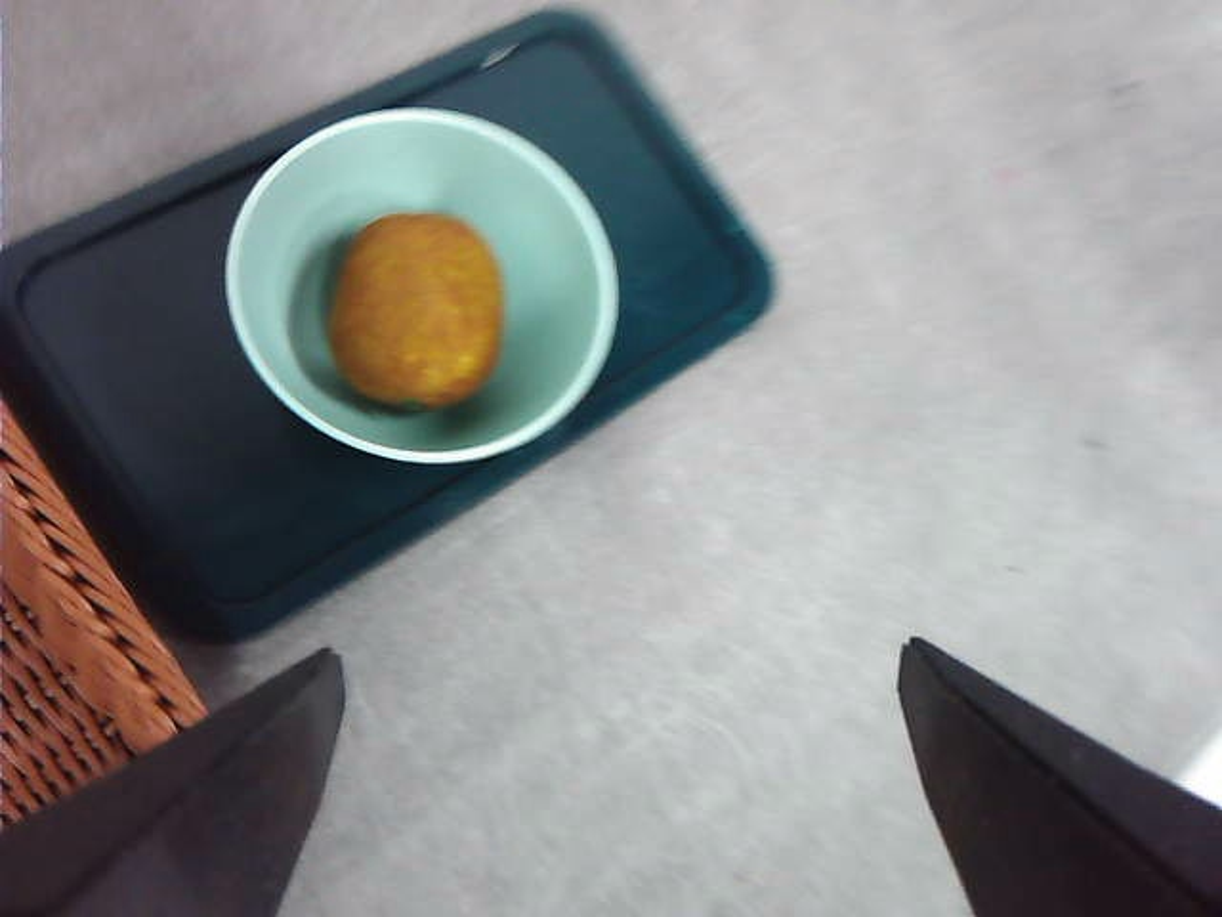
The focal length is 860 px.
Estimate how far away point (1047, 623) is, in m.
0.366
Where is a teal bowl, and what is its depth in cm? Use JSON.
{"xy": [550, 247], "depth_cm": 31.7}
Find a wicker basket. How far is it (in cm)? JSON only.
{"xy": [58, 652], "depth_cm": 27.1}
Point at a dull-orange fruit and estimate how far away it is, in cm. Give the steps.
Location: (417, 312)
Edge pixels: (416, 214), (416, 404)
Size in pixels = 404 - 214 = 190 px
Real size: about 6.7 cm
Depth = focal length * real size / size in pixels = 860 * 6.7 / 190 = 30.3 cm
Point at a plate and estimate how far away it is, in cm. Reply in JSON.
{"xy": [115, 383], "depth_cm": 30.4}
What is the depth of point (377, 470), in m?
0.320
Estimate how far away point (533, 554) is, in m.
0.327
